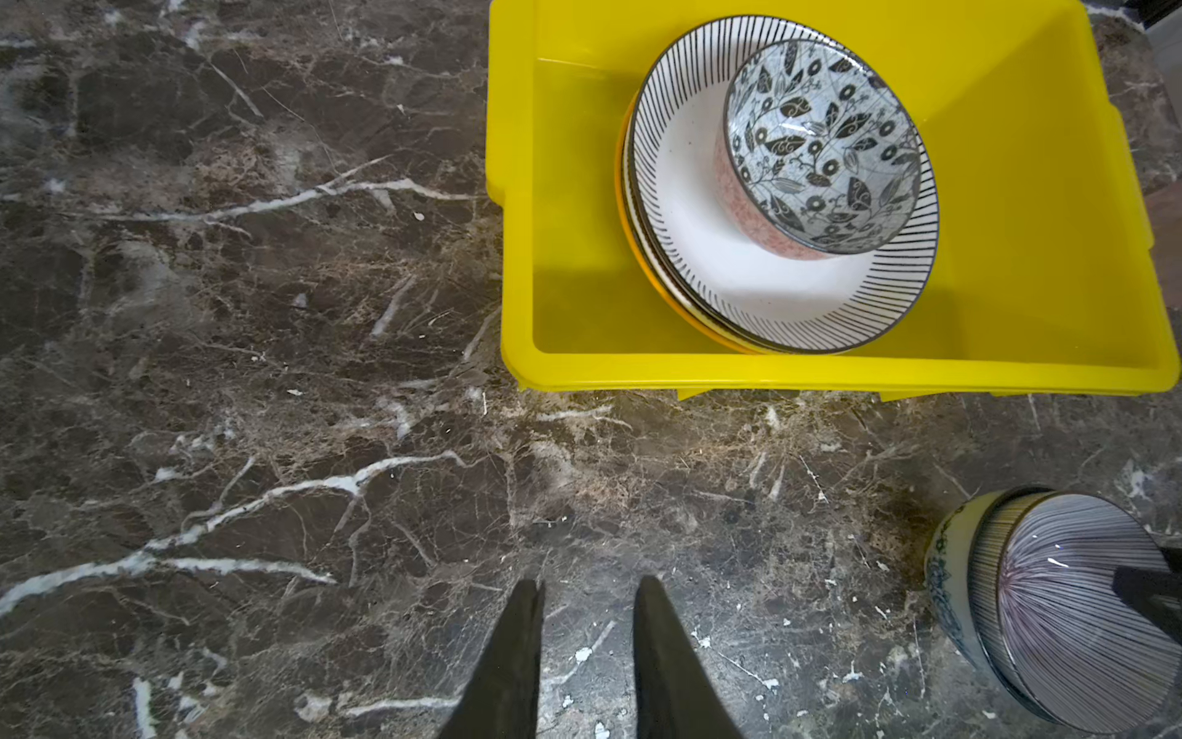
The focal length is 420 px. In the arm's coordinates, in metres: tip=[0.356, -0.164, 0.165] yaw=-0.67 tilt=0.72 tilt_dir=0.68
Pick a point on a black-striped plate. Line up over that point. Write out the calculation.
Black-striped plate: pixel (822, 306)
Spot straight below the gripper: (533, 525)
Offset right in the image: about 0.174 m
Offset up in the image: about 0.121 m
Image right, in the arm's axes = (cos(yaw), sin(yaw)) = (cos(-0.67), sin(-0.67)) = (0.784, -0.621)
Image up, in the arm's axes = (-sin(yaw), cos(yaw)) = (0.621, 0.784)
Move = offset right * image right + offset up * image up = 0.174 * (0.784, -0.621) + 0.121 * (0.621, 0.784) = (0.212, -0.013) m
Goal = tip + move = (0.356, -0.164) + (0.212, -0.013) = (0.568, -0.177) m
Distance to move = sqrt(0.212^2 + (-0.013)^2) = 0.212 m
Lined up before the move (within 0.02 m)? 0.212 >= 0.02, so no
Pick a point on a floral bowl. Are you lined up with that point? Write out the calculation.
Floral bowl: pixel (819, 147)
Spot straight below the gripper: (533, 525)
Offset right in the image: about 0.168 m
Offset up in the image: about 0.212 m
Image right, in the arm's axes = (cos(yaw), sin(yaw)) = (cos(-0.67), sin(-0.67)) = (0.784, -0.621)
Image up, in the arm's axes = (-sin(yaw), cos(yaw)) = (0.621, 0.784)
Move = offset right * image right + offset up * image up = 0.168 * (0.784, -0.621) + 0.212 * (0.621, 0.784) = (0.263, 0.062) m
Goal = tip + move = (0.356, -0.164) + (0.263, 0.062) = (0.619, -0.102) m
Distance to move = sqrt(0.263^2 + 0.062^2) = 0.270 m
Lined up (within 0.02 m)? 0.270 >= 0.02, so no
